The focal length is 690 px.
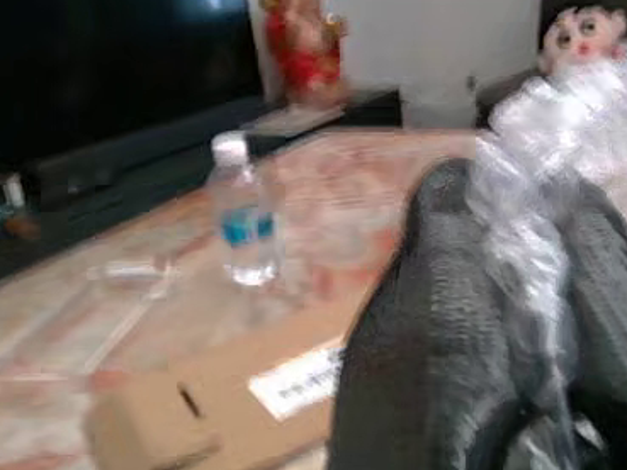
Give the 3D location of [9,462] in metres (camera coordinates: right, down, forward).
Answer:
(-0.187, 0.141, 0.459)

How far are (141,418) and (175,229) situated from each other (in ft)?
1.349

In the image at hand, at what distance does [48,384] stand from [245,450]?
21.0 centimetres

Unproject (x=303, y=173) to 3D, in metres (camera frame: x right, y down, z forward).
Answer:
(-0.013, -0.085, 0.966)

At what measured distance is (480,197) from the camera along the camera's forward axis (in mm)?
76

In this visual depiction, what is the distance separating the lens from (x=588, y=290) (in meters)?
0.063

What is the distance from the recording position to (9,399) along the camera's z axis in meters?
0.532

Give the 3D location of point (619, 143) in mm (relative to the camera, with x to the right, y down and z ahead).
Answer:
(42, -13, 90)

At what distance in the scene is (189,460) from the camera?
1.325ft

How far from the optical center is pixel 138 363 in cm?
54.7

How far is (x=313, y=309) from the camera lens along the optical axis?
0.553 m

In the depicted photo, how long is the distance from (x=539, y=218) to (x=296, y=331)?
18.11 inches

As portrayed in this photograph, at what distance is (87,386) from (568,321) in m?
0.514

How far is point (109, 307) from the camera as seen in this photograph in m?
0.651

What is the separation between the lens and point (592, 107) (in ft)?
0.287

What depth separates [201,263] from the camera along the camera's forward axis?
2.360ft

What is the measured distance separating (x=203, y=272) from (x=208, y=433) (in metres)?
0.288
